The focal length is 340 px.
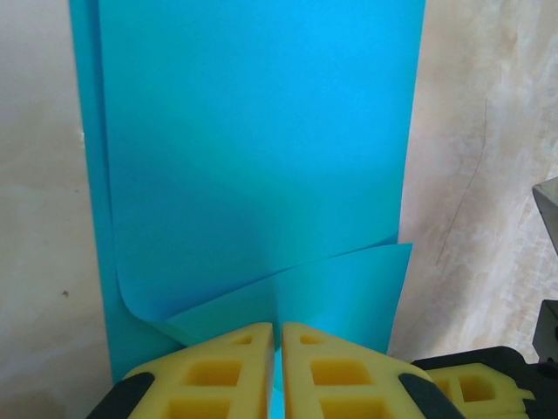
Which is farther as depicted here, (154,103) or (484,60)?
(484,60)

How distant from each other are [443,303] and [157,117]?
15.8 cm

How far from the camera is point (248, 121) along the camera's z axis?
76mm

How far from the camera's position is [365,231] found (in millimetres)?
112

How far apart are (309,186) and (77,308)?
0.195ft

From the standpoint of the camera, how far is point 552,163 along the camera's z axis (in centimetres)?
23.0

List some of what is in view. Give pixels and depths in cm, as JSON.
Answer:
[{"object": "paper", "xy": [262, 157], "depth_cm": 8.0}]

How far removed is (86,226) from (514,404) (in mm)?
113

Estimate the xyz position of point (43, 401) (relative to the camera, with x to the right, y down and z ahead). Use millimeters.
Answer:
(-42, 35, 62)

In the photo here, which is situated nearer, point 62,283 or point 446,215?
point 62,283

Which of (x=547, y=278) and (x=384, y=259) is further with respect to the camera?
(x=547, y=278)

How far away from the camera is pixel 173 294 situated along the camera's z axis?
7.4cm

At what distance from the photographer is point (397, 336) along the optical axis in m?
0.143

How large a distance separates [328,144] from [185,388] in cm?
6.6

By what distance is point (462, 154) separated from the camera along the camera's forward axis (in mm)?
143

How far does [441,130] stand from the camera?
0.128 m

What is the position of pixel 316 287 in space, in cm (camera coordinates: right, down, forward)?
(1.3, 2.3, 10.3)

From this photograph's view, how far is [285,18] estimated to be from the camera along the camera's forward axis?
0.074m
